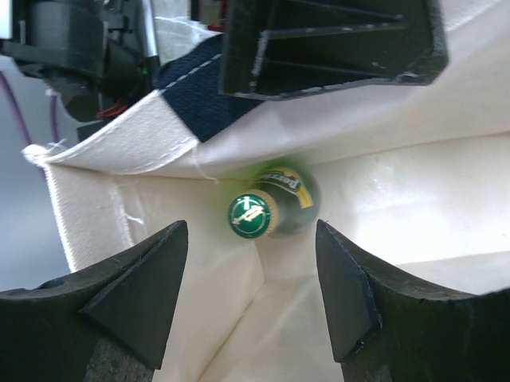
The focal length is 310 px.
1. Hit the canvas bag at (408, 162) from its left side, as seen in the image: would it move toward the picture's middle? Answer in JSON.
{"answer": "no"}
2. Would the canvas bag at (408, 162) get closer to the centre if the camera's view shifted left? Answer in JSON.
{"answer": "no"}
